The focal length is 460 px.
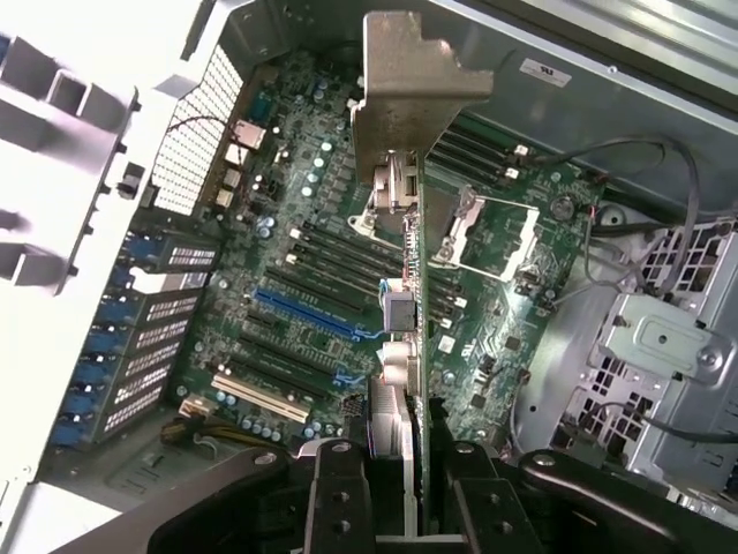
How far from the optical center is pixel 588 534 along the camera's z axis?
0.091m

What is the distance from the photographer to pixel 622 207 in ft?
1.333

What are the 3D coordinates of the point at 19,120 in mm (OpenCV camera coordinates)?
(-287, -134, 370)

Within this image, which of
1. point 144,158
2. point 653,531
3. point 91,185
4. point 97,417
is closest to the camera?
point 653,531

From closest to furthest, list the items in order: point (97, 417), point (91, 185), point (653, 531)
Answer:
point (653, 531) < point (97, 417) < point (91, 185)

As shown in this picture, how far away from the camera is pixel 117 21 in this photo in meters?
0.401

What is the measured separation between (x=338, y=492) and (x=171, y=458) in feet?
0.936

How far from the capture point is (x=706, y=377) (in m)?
0.319

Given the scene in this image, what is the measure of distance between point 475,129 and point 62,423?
368 mm

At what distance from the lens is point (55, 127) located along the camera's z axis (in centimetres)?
39.9

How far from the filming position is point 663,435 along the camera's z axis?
0.319 m

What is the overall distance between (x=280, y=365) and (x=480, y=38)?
28.7 cm

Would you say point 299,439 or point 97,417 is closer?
point 97,417

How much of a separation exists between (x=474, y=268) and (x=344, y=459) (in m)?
0.277

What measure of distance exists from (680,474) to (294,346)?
30.6cm

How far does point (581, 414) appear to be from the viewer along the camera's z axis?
0.402 meters

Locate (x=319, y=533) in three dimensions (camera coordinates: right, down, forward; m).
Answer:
(-0.008, 0.040, 0.073)

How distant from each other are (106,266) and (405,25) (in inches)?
8.52

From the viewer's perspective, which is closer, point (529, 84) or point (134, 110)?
point (529, 84)

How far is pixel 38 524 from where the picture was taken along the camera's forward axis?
0.822ft

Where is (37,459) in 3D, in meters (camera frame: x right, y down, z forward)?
(-0.181, 0.097, 0.247)

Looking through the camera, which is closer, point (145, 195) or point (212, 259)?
point (145, 195)

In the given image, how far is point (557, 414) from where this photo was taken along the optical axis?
16.17 inches
